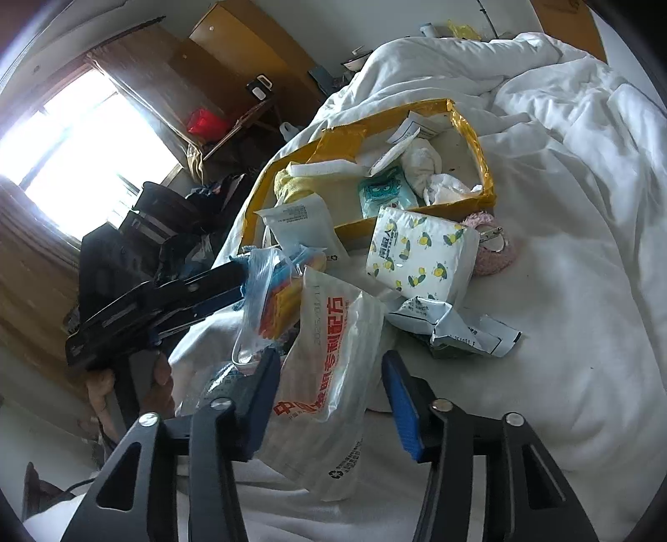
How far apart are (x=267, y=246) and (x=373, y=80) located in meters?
0.536

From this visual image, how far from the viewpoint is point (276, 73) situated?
1.558 metres

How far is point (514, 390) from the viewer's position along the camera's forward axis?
0.107 metres

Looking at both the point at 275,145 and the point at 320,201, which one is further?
the point at 275,145

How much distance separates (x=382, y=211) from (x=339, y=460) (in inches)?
6.49

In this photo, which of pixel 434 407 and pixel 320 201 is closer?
pixel 434 407

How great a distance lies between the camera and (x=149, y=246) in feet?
4.734

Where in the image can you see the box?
[483,154]

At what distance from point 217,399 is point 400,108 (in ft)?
1.212

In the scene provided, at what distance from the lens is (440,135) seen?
0.273m

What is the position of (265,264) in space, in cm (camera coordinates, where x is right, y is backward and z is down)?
(-3.8, -14.7, -1.4)

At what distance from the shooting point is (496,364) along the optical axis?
0.122 metres

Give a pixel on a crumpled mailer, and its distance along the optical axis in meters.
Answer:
(454, 325), 0.131 meters

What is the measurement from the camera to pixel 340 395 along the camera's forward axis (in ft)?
0.368

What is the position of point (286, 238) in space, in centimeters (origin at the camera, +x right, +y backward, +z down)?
(-4.2, -24.5, -4.8)

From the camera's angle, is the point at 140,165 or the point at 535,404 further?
the point at 140,165

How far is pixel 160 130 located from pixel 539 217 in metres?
2.504

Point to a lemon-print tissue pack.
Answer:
(421, 250)

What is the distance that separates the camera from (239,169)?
213.0 cm

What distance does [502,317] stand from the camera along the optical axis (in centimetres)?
13.7
